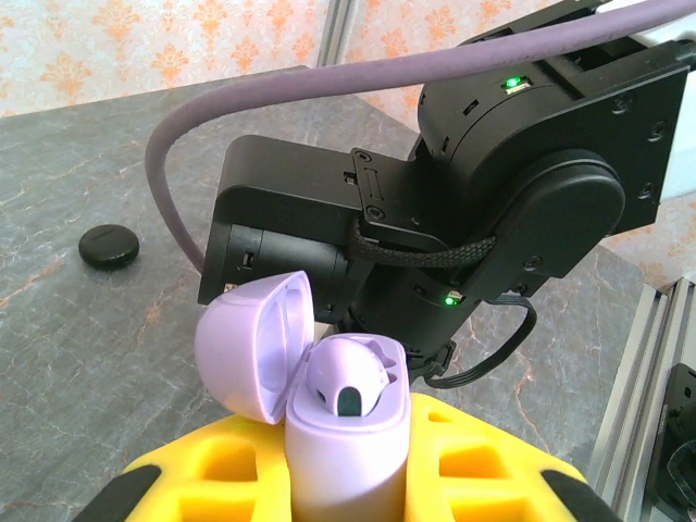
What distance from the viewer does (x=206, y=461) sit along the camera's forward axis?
6.7 centimetres

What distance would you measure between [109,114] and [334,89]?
55.6 centimetres

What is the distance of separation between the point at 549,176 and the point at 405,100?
74.7 cm

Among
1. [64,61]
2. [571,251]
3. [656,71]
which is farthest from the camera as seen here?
[64,61]

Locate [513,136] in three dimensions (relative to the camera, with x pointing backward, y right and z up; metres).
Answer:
(-0.120, 0.048, 0.035)

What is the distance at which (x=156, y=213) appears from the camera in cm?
45.0

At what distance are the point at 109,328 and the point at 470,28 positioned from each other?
677mm

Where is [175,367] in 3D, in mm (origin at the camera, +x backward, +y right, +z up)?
(-337, -132, -83)

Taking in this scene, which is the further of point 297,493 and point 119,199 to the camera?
point 119,199

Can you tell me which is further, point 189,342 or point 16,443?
point 189,342

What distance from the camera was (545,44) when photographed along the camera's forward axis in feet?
0.353

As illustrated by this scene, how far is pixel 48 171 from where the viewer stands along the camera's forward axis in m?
0.453

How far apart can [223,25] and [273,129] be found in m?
0.190

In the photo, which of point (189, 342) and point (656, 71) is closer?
point (656, 71)

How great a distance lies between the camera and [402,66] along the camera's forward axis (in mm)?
108

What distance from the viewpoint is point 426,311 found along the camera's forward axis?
7.02 inches

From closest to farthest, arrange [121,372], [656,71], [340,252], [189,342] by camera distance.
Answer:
1. [656,71]
2. [340,252]
3. [121,372]
4. [189,342]

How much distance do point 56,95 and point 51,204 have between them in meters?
0.203

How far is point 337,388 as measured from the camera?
0.208 feet

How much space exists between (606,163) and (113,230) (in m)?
0.397

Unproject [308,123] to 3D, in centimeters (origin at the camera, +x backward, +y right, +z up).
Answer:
(-67.6, -5.5, 21.9)

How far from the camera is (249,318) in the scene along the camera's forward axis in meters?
0.065

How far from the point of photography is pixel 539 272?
0.143 m
